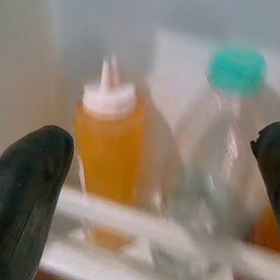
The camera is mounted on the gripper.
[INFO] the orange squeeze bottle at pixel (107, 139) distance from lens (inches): 7.7
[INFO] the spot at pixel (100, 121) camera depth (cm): 18.9
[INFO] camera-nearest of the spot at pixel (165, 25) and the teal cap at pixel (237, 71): teal cap at pixel (237, 71)
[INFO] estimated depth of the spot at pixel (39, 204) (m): 0.073
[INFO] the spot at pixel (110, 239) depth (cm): 24.7
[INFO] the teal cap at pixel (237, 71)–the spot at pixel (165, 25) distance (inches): 2.3
